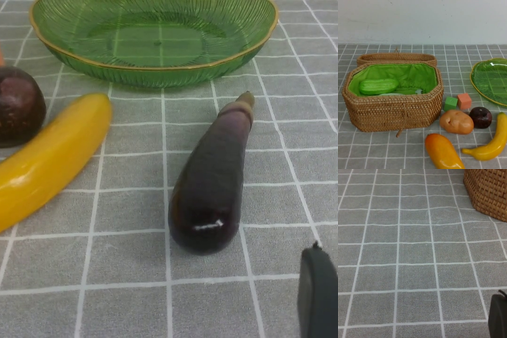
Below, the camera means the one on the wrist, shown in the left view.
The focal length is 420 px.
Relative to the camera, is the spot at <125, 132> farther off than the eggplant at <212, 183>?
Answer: yes
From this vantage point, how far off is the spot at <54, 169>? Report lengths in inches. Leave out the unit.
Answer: 11.1
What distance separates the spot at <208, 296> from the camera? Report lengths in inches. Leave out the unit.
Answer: 9.4
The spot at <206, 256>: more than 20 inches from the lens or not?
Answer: no
